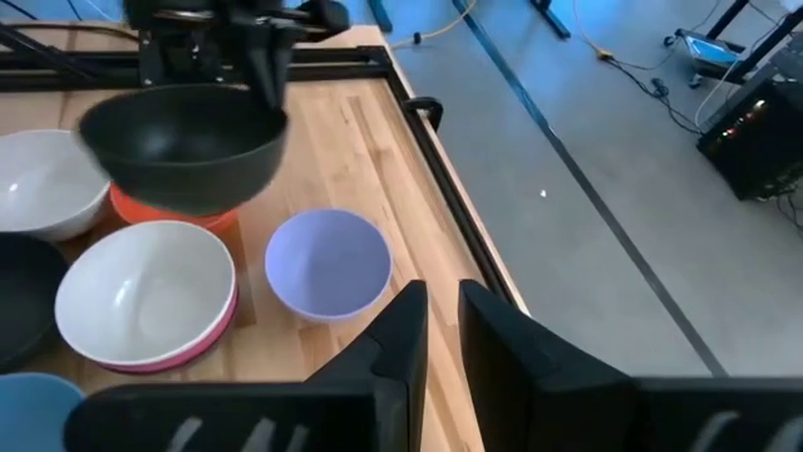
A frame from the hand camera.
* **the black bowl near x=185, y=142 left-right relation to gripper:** left
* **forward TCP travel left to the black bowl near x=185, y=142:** 280 millimetres
